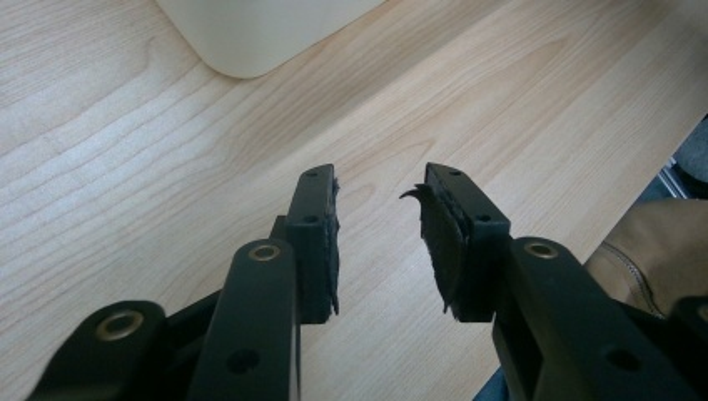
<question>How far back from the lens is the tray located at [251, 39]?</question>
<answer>The camera is separated from the tray located at [251, 39] by 0.156 meters.</answer>
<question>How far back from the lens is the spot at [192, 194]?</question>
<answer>The camera is separated from the spot at [192, 194] by 0.179 meters.</answer>
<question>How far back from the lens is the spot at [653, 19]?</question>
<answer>The camera is separated from the spot at [653, 19] by 0.301 meters.</answer>
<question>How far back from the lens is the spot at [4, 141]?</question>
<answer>The camera is separated from the spot at [4, 141] by 0.162 meters.</answer>
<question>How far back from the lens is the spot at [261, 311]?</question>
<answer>The camera is separated from the spot at [261, 311] by 0.059 meters.</answer>
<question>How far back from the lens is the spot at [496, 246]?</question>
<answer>The camera is separated from the spot at [496, 246] by 0.081 meters.</answer>
